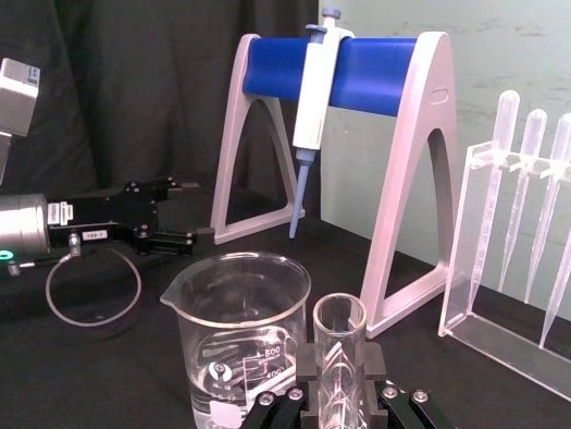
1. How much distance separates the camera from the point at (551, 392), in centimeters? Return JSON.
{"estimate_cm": 34.1}
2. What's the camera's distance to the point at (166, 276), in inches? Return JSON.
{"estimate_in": 20.8}
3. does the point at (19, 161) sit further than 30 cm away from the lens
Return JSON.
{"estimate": true}
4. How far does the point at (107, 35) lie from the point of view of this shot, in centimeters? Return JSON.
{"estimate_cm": 76.9}
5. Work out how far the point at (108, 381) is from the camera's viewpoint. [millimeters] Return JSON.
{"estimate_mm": 369}
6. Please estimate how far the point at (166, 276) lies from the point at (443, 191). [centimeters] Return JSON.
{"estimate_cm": 33.6}
